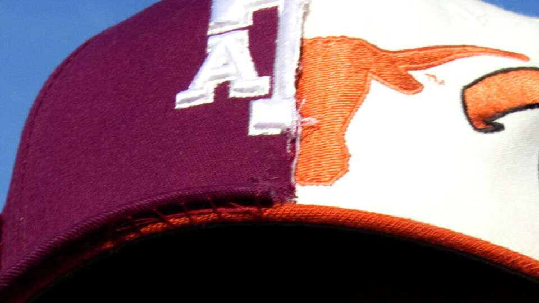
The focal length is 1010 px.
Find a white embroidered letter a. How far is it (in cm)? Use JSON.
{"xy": [223, 70], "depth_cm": 26.3}
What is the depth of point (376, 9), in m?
0.272
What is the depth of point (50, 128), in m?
0.285
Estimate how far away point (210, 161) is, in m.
0.249
